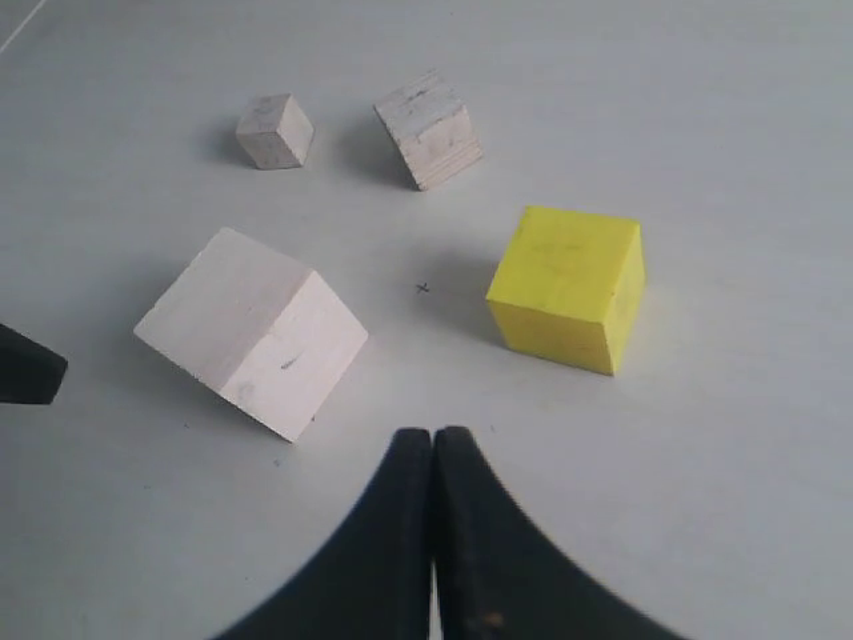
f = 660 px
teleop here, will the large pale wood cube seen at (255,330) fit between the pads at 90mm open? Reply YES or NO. NO
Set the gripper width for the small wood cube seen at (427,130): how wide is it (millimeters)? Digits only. 51
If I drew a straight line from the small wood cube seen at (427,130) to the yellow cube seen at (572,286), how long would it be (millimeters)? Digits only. 162
